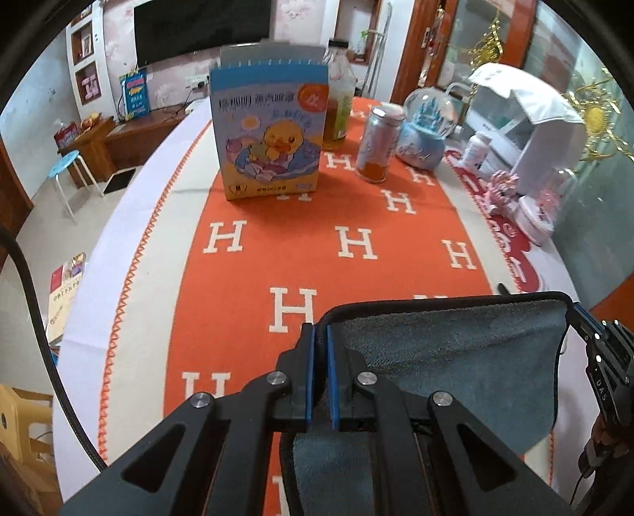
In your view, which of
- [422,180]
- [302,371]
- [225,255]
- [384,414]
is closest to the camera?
[384,414]

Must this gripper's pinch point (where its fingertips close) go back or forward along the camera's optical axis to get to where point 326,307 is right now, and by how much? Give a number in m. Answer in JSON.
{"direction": "forward", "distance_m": 0.101}

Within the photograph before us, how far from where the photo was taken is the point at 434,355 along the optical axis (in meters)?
0.138

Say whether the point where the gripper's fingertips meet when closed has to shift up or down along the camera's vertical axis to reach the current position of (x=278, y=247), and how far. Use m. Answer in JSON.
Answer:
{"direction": "up", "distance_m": 0.058}

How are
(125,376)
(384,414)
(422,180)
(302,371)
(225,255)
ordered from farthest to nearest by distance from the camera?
1. (422,180)
2. (225,255)
3. (125,376)
4. (302,371)
5. (384,414)

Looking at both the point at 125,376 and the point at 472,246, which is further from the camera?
the point at 472,246

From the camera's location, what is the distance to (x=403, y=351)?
135 millimetres

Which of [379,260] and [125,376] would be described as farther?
[379,260]

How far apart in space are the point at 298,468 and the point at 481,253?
0.351 meters

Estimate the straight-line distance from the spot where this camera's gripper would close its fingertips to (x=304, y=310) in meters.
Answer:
0.098

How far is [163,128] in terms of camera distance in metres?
1.327

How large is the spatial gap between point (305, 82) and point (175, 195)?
0.769 feet

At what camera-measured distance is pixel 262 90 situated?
18.9 cm

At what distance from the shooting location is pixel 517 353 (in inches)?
5.69

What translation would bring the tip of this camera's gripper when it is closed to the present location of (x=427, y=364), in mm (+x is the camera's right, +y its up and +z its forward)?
(73, -27, 8)

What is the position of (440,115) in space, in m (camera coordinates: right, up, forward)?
(0.218, 0.268, 0.324)

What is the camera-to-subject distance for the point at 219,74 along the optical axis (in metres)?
0.162

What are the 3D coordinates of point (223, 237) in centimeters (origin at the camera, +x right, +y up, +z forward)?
(-10.6, 3.6, 26.6)

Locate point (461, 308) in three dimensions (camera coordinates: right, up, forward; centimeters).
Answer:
(9.7, -2.6, 13.9)

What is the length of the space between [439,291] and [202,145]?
1.493ft

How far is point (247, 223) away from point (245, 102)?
14.1cm

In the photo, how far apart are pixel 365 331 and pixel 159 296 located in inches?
8.23

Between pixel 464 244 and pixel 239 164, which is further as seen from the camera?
pixel 464 244

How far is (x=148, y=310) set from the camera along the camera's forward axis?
0.206 metres

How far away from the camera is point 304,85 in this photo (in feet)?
0.640

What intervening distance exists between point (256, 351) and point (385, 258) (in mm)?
173

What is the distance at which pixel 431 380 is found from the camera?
0.455 ft
